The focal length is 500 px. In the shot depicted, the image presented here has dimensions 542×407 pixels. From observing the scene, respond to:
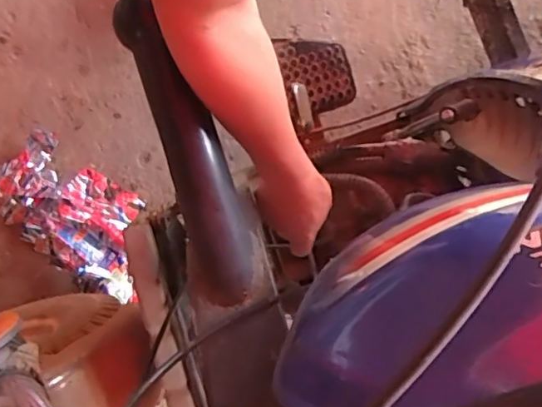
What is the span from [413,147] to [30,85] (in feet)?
2.945

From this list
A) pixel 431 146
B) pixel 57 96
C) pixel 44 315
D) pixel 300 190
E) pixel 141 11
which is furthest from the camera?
pixel 57 96

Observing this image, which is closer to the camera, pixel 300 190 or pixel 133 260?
pixel 300 190

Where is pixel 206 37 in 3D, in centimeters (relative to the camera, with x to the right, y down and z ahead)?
(-5.3, -13.7, 39.6)

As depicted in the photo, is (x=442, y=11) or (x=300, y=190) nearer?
(x=300, y=190)

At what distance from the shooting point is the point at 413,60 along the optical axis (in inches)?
53.56

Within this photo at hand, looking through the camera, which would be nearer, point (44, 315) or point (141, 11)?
point (141, 11)

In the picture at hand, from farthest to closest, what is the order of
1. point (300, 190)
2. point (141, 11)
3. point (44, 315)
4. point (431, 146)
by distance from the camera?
point (44, 315), point (431, 146), point (300, 190), point (141, 11)

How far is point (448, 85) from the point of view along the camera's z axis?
0.879m

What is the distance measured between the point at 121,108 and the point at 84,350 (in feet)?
2.207

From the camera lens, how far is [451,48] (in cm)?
139.7

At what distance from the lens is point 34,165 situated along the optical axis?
1040 millimetres

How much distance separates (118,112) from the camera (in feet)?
3.915

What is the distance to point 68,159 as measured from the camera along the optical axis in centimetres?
114.5

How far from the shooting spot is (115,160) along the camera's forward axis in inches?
46.13

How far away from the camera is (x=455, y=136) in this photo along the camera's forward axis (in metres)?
0.811

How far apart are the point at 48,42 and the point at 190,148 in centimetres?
86.9

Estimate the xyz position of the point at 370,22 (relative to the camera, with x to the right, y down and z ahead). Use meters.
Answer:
(0.258, -0.478, 1.309)

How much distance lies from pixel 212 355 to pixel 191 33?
0.284 metres

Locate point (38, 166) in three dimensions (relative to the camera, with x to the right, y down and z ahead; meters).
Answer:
(-0.507, -0.077, 1.038)

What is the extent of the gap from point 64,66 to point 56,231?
403 mm

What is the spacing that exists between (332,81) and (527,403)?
822 mm
